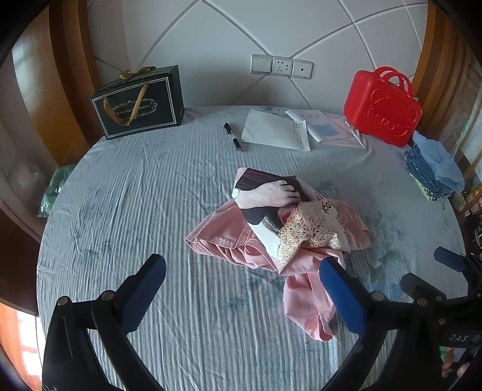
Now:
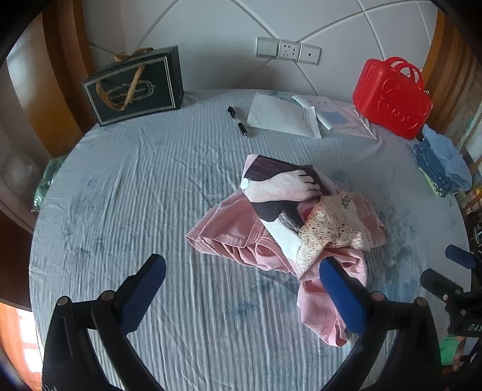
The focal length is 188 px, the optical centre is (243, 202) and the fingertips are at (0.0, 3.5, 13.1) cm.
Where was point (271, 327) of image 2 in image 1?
[259, 321]
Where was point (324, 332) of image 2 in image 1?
[308, 326]
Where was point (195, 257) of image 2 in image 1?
[192, 257]
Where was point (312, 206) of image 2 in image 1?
[291, 211]
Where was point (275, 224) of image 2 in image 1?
[259, 227]
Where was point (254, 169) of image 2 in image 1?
[243, 181]
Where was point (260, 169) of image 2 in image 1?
[248, 180]
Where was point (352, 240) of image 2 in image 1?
[330, 240]
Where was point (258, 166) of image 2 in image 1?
[247, 178]
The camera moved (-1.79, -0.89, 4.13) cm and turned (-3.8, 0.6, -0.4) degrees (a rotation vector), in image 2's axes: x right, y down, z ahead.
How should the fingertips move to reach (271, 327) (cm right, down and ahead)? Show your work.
In image 1: (259, 321)
Lens distortion: too large to triangulate
Depth ≈ 21.9 cm
Right of the camera ≈ 4.0 cm
Down from the camera ≈ 17.6 cm
Offset = (right, down, depth) − fingertips = (4.0, 17.6, 21.9) − (0.0, 3.5, 13.1) = (4.0, 14.1, 8.8) cm
Between the fingers? no
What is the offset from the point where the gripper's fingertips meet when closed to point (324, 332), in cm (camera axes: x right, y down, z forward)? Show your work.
In image 1: (308, 326)
Lens distortion: too large to triangulate
Depth ≈ 20.0 cm
Right of the camera ≈ 11.6 cm
Down from the camera ≈ 18.5 cm
Offset = (right, down, depth) − fingertips = (11.6, 18.5, 20.0) − (0.0, 3.5, 13.1) = (11.6, 15.0, 6.9) cm
Between the fingers? no
